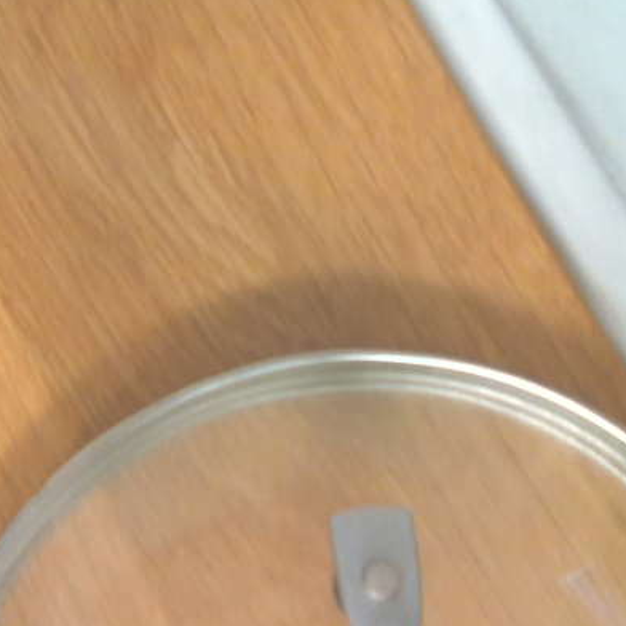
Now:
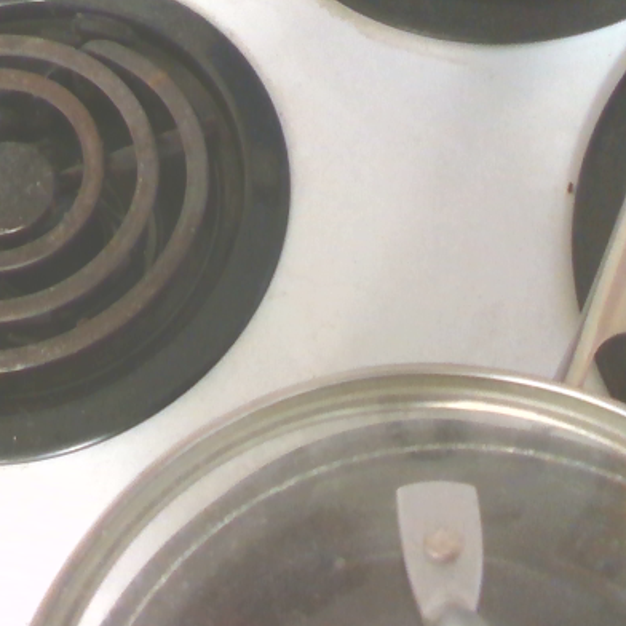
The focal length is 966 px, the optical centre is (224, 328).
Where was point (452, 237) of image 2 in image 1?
out of view
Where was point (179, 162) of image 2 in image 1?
out of view
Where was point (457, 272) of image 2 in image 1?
out of view
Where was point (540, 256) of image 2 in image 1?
out of view
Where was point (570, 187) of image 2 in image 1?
out of view
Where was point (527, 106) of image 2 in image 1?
out of view
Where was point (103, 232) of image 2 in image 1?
out of view
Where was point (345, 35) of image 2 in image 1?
out of view
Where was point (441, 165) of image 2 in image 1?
out of view
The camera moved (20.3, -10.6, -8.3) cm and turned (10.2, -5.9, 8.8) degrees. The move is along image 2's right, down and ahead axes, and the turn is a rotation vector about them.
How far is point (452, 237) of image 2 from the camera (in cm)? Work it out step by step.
Match in image 1: out of view, so can't triangulate
Depth by eye ≈ 31.6 cm
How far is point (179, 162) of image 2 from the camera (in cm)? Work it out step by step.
Match in image 1: out of view, so can't triangulate
Depth by eye ≈ 32.9 cm
